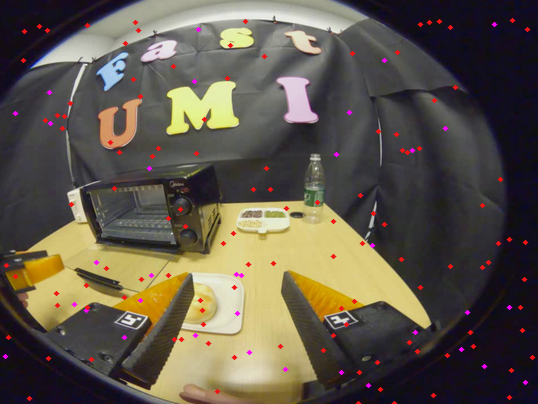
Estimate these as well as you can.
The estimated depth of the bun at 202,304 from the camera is 210 millimetres.
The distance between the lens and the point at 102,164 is 667 millimetres.
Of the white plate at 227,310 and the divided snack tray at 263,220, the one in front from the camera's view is the white plate.
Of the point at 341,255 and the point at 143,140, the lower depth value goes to the point at 341,255.
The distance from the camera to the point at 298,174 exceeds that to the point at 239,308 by 582 millimetres.
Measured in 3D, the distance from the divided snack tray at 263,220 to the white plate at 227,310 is 342 millimetres.
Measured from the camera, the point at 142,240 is 366 millimetres away.
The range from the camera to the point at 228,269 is 339 millimetres.
